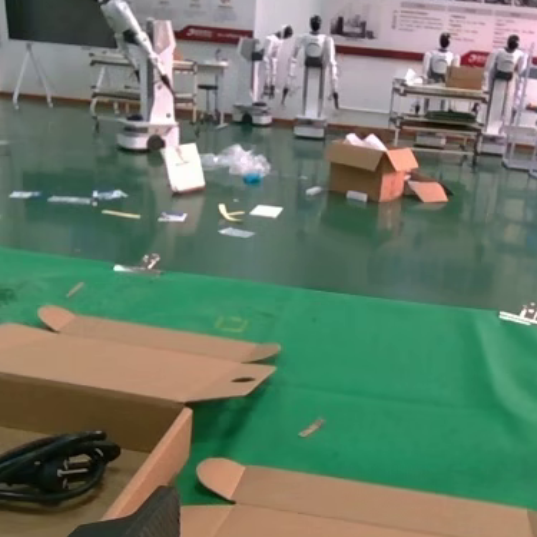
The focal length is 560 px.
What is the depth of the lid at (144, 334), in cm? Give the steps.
Actual size ≈ 29.4 cm
Opposite edges: (39, 316), (271, 356)
Size in pixels = √((271 − 39)² + (356 − 316)²) = 235 px
Distance from the camera = focal length × actual size / size in pixels = 560 × 29.4 / 235 = 70.1 cm
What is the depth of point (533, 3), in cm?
637.2
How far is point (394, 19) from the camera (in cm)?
662.7
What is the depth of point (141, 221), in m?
3.565
